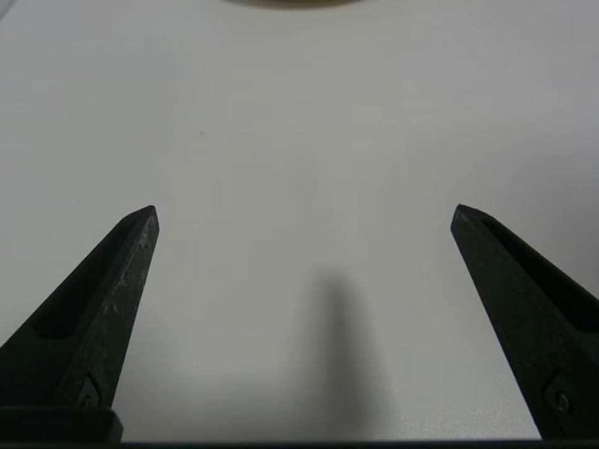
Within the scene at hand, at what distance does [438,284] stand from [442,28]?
9.03 inches

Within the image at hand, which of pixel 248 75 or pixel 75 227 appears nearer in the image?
pixel 75 227

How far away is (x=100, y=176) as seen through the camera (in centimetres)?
24.1

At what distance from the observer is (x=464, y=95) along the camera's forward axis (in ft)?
0.92

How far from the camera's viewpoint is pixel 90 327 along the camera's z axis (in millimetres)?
72

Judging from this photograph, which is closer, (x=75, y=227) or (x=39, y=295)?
(x=39, y=295)

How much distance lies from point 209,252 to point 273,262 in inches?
1.36

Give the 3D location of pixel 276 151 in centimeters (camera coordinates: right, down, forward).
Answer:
(-1.5, -4.6, 25.1)

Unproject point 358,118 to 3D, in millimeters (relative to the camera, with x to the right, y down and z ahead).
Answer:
(38, -69, 267)

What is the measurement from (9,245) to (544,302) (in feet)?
0.81

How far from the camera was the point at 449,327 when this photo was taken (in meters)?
0.19

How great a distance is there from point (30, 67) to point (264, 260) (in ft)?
0.89

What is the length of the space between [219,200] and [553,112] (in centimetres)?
21.9

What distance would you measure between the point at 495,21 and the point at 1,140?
38.5 centimetres

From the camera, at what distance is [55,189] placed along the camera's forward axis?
0.23 meters

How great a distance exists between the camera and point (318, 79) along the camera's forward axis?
0.960 feet

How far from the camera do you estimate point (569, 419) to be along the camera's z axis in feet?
0.26

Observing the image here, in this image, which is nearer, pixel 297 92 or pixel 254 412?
pixel 254 412

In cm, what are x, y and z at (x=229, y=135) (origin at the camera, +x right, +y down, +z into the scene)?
(-4.6, -5.9, 26.0)

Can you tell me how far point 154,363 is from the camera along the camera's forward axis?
176 mm

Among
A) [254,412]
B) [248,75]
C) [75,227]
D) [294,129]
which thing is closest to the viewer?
[254,412]

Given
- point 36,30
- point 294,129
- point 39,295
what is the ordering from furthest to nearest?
1. point 36,30
2. point 294,129
3. point 39,295

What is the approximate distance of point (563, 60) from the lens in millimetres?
300
